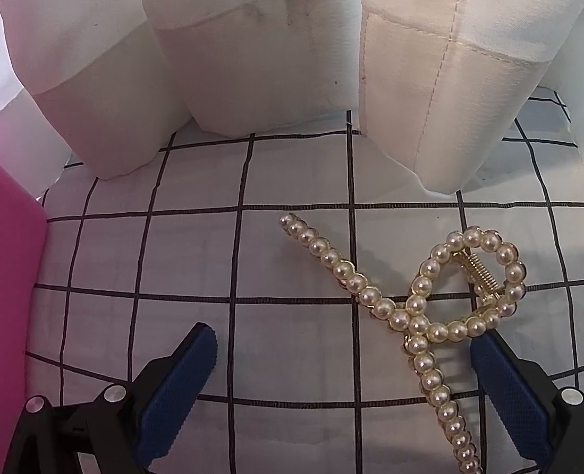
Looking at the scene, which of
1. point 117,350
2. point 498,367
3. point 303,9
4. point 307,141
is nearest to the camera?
point 498,367

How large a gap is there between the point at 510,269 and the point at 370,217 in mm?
62

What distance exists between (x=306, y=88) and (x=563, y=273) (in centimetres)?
14.1

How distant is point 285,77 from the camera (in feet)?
0.425

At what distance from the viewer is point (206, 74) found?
124 millimetres

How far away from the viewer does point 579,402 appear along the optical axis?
1.91 inches

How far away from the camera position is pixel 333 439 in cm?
9.9

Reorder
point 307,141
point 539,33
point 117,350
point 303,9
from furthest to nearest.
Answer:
point 307,141
point 117,350
point 303,9
point 539,33

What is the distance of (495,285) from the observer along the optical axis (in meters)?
0.097

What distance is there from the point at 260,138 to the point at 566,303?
0.525 feet

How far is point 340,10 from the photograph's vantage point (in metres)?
0.099

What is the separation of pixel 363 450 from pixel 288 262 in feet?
0.251

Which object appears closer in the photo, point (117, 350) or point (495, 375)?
point (495, 375)

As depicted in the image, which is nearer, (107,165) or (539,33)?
(539,33)

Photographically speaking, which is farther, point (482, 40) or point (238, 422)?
point (238, 422)

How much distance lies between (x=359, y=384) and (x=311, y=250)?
0.051 m

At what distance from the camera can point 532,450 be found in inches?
2.03

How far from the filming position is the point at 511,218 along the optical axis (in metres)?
0.119

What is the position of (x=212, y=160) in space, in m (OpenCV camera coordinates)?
(-0.040, -0.037, 0.155)

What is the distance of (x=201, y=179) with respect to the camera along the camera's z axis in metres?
0.151

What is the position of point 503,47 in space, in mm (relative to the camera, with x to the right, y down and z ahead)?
(58, -55, 68)

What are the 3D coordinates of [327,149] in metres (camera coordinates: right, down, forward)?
(0.016, -0.040, 0.147)

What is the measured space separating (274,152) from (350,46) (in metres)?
0.059
